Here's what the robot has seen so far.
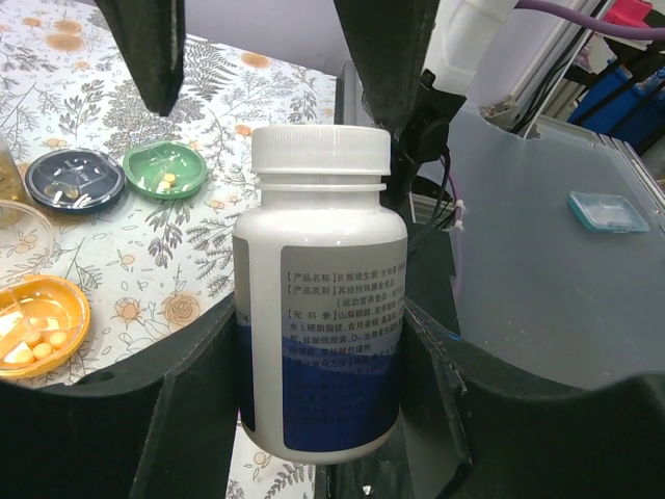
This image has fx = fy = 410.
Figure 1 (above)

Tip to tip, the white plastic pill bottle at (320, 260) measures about 0.087m.
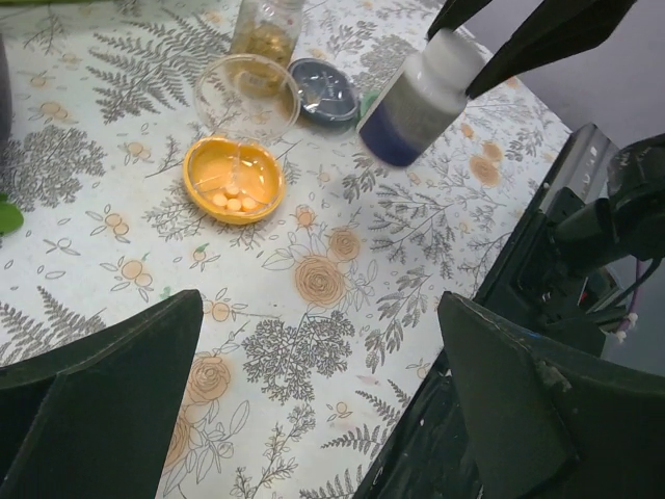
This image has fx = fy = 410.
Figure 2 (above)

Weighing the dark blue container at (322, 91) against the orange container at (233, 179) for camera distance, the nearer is the orange container.
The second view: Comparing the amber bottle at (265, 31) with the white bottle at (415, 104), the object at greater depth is the amber bottle.
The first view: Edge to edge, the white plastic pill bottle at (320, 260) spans 0.045m.
